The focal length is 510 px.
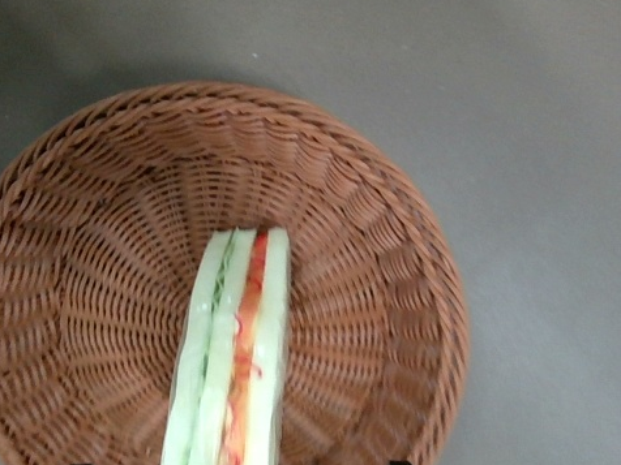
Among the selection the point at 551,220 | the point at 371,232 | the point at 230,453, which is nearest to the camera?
the point at 230,453

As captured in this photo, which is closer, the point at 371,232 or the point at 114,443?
the point at 371,232

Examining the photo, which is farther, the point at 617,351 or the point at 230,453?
the point at 617,351

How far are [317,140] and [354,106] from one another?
2.53 inches

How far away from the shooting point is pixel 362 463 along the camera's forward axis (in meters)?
0.31

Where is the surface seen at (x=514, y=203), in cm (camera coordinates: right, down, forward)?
(13.0, -1.8, 32.4)

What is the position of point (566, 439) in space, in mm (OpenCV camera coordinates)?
(178, 143, 339)

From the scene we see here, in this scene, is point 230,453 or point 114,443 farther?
point 114,443

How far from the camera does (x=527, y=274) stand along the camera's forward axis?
328mm

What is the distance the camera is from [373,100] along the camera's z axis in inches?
12.60

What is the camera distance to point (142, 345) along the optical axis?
1.076 feet

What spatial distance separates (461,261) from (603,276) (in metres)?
0.09

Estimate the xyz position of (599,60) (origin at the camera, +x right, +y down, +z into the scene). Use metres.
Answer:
(0.176, -0.104, 0.314)

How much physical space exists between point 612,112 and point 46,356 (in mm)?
389

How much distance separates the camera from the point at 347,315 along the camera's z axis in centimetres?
32.0

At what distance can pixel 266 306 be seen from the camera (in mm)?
260

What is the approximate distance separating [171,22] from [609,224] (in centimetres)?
30.4

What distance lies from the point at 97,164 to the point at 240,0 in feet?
0.43

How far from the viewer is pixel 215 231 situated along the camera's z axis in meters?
0.32

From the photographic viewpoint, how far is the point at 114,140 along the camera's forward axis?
0.28 metres

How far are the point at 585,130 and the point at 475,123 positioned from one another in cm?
6.8

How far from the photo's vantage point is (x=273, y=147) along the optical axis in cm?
29.4

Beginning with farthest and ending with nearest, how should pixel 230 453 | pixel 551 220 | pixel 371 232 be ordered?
pixel 551 220
pixel 371 232
pixel 230 453
